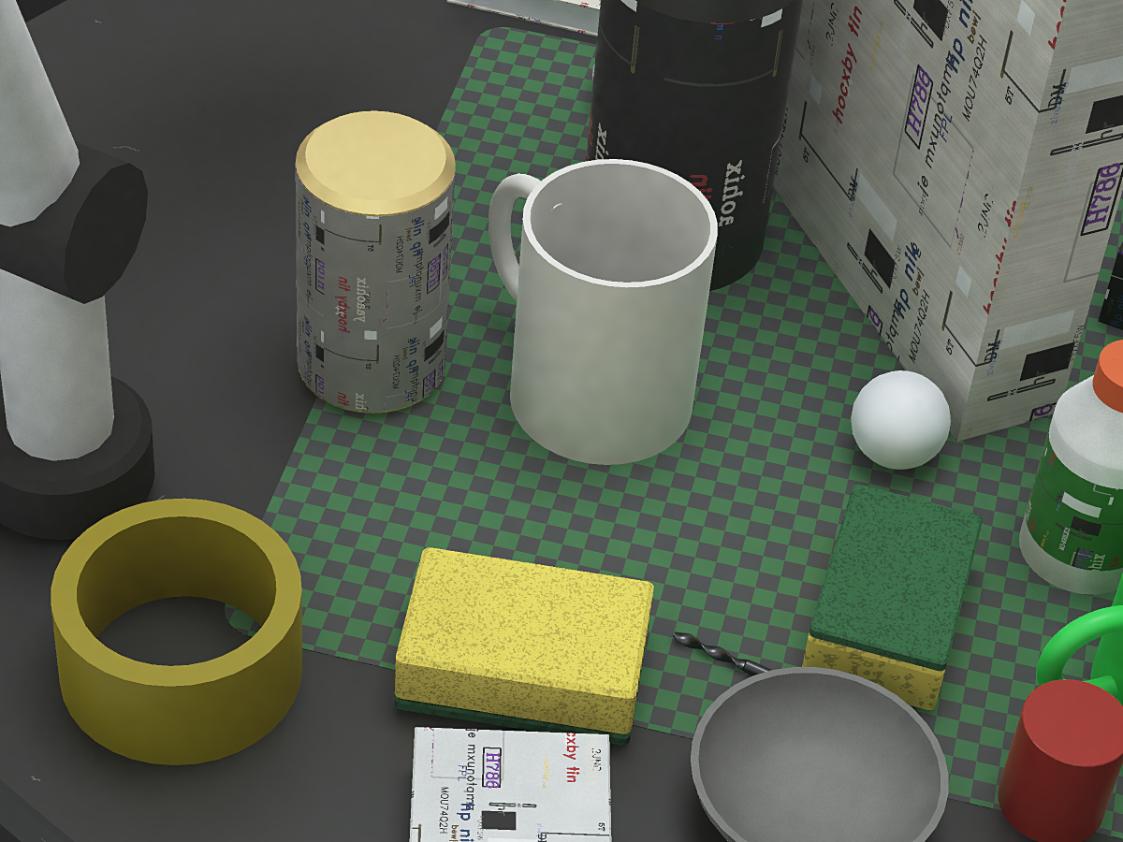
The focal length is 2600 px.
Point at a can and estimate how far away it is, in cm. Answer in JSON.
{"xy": [373, 260], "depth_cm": 107.0}
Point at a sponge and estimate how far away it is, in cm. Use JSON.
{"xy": [894, 592], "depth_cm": 104.3}
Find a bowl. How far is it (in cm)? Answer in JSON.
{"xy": [817, 762], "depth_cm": 101.5}
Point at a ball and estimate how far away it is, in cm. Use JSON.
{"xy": [900, 420], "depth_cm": 110.6}
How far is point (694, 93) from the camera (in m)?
1.124
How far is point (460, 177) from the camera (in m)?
1.256
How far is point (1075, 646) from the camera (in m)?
0.994
